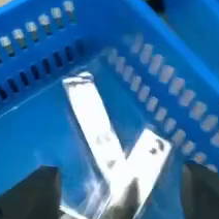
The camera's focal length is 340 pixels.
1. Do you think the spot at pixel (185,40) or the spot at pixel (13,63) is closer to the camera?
Between the spot at pixel (13,63) and the spot at pixel (185,40), the nearer to the camera turns out to be the spot at pixel (13,63).
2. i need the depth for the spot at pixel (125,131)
The distance between the camera and the spot at pixel (125,131) comes out to 7.0 inches.
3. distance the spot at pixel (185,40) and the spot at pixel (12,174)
The 3D distance between the spot at pixel (185,40) and the spot at pixel (12,174) comes to 4.6 inches.
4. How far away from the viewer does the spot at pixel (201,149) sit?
From the viewpoint of this photo, the spot at pixel (201,149) is 6.1 inches away.
